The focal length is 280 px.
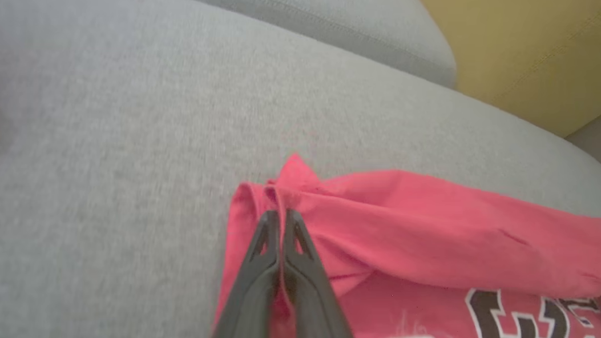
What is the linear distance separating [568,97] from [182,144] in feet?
2.420

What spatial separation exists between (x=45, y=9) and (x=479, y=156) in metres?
0.363

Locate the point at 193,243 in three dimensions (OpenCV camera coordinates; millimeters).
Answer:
(-48, 33, 119)

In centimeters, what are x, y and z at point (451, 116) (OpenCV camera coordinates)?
(15.9, -5.5, 31.1)

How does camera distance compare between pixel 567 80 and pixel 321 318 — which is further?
pixel 567 80

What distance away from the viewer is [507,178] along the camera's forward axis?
271 mm

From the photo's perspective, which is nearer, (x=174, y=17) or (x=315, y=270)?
(x=315, y=270)

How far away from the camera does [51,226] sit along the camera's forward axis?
10.0 centimetres

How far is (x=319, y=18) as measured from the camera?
0.455m

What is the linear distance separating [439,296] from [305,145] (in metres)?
0.116

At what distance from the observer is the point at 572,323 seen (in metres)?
0.171

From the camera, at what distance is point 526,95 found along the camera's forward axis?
0.572 m

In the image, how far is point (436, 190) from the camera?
18.1cm

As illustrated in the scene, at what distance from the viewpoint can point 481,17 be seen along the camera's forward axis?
63.1 cm

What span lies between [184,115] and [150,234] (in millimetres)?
75

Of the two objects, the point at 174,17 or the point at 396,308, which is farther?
the point at 174,17

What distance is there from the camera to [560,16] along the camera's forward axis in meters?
0.501

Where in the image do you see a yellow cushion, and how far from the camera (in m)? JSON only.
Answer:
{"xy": [531, 33], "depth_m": 0.537}
